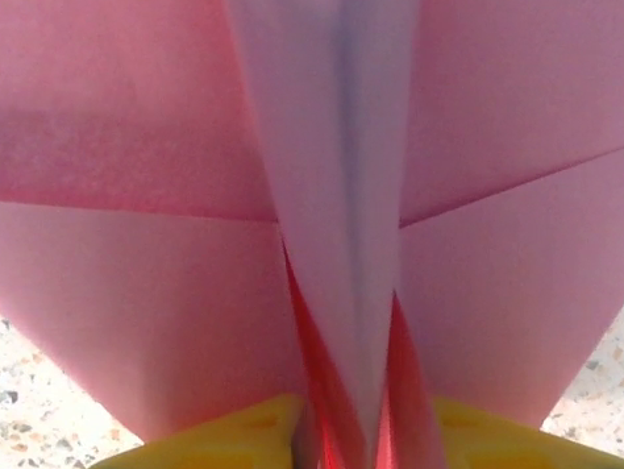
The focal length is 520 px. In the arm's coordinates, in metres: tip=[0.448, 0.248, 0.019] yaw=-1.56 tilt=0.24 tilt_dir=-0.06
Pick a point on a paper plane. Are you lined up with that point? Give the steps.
Paper plane: at (520, 104)
Spot straight below the gripper: (358, 419)
Gap right in the picture ≈ 0.027 m
Gap up in the picture ≈ 0.056 m
Picture right, in the arm's axes = (cos(yaw), sin(yaw)) = (cos(-1.56), sin(-1.56)) = (0.011, -1.000)
Picture up, in the arm's axes = (-sin(yaw), cos(yaw)) = (1.000, 0.011)
Move = gap right * picture right + gap up * picture up = 0.027 * (0.011, -1.000) + 0.056 * (1.000, 0.011) = (0.056, -0.026) m
Goal = tip + move = (0.448, 0.248) + (0.056, -0.026) = (0.504, 0.222) m
Length of the move = sqrt(0.056^2 + (-0.026)^2) = 0.062 m
Lined up (within 0.02 m)? 0.062 >= 0.02, so no
